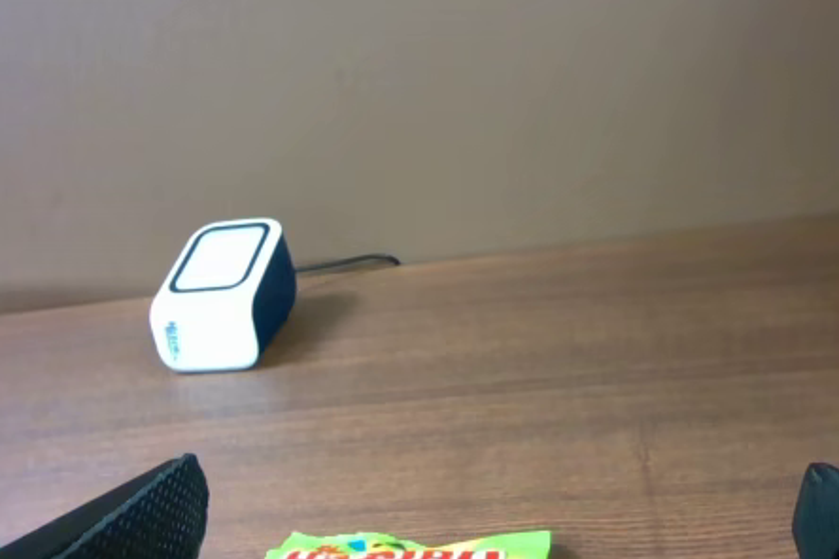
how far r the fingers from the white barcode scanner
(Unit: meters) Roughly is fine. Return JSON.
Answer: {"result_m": 0.44}
